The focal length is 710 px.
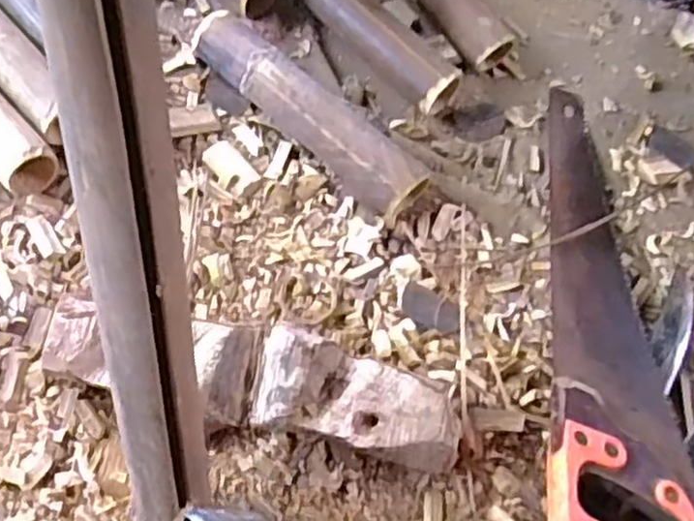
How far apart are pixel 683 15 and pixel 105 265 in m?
0.796

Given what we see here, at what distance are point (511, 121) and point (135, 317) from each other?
0.520 meters

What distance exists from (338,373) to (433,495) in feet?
0.411

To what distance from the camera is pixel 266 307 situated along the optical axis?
628 millimetres

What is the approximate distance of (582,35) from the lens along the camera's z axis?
2.807ft

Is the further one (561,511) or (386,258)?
(386,258)

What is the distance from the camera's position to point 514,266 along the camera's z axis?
70.3 centimetres

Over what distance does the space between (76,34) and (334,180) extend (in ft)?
1.322

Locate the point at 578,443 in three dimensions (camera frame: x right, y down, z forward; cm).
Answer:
(17.5, 14.0, 58.0)

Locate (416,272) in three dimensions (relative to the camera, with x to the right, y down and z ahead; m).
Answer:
(0.061, 0.011, 0.664)

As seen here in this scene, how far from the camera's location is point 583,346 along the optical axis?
0.645 m

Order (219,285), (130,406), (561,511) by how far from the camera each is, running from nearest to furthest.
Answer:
(130,406)
(561,511)
(219,285)

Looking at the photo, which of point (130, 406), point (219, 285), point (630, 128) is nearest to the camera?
point (130, 406)

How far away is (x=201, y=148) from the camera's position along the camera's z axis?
2.218 feet

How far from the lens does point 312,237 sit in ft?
2.184

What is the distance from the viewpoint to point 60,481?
532 mm

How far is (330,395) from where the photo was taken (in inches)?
22.55

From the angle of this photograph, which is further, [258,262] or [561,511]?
[258,262]

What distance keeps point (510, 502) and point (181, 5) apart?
0.587m

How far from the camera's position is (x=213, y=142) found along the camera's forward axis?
0.682 meters

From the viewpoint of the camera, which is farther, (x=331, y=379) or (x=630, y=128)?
(x=630, y=128)

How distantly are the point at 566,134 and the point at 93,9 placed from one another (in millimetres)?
589

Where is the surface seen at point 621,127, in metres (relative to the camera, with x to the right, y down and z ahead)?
(0.291, -0.144, 0.802)
